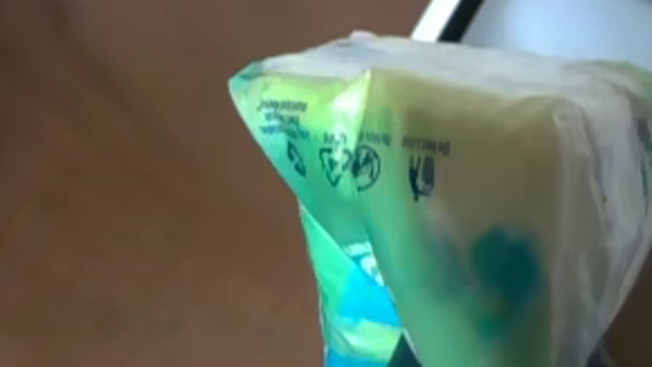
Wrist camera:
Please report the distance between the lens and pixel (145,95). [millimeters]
281 millimeters
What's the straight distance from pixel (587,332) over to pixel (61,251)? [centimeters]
21.1 centimeters
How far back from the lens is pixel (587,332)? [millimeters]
77 millimeters
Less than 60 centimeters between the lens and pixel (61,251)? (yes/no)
Yes
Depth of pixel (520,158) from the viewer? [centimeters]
6.8 centimeters
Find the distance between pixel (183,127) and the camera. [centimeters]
27.7 centimeters
